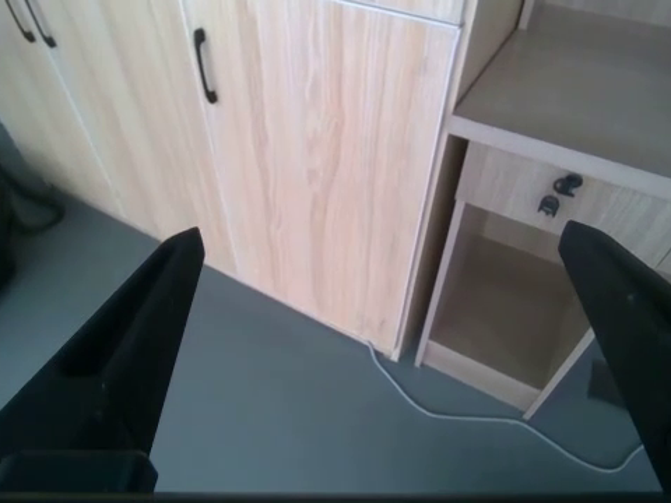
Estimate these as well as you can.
depth of the point at (541, 254) (centimeters): 114
Distance (the point at (118, 264), the point at (332, 386)) (centimeters): 69
the point at (505, 250) depth from viewpoint (centimeters): 116
